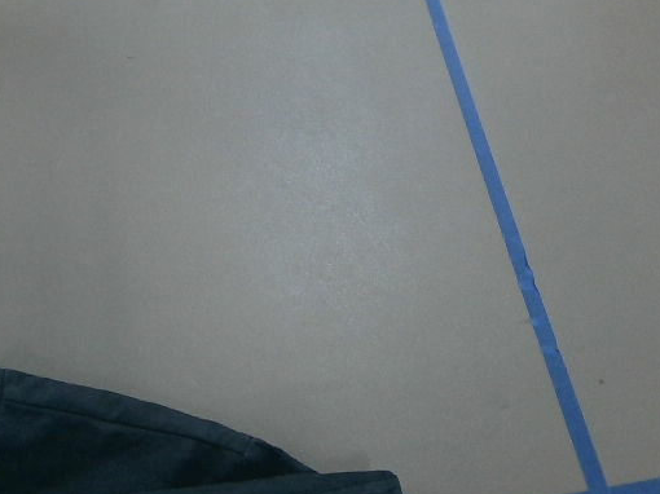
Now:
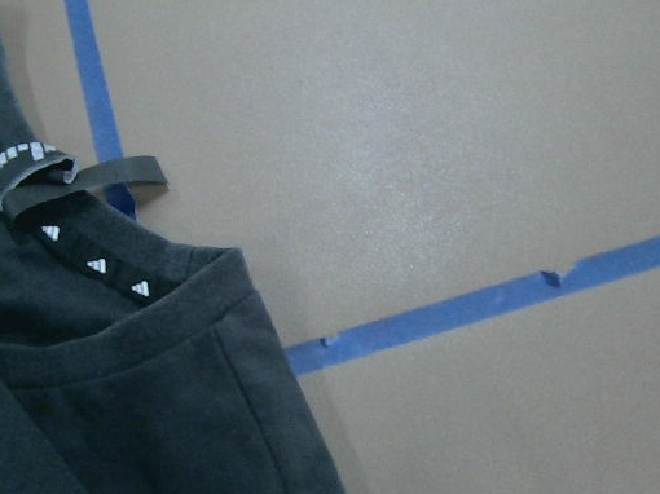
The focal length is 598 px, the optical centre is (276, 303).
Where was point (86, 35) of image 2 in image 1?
out of view
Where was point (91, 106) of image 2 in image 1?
out of view
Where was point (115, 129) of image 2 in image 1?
out of view
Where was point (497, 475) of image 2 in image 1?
out of view
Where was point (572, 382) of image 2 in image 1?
out of view
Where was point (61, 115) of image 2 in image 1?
out of view
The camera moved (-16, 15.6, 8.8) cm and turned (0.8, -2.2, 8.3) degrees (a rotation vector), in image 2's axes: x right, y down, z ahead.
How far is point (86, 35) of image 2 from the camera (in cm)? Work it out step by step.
In image 1: out of view, so can't triangulate
Estimated depth ≈ 25.4 cm
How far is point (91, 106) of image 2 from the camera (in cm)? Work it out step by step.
In image 1: out of view, so can't triangulate
Estimated depth ≈ 23.8 cm
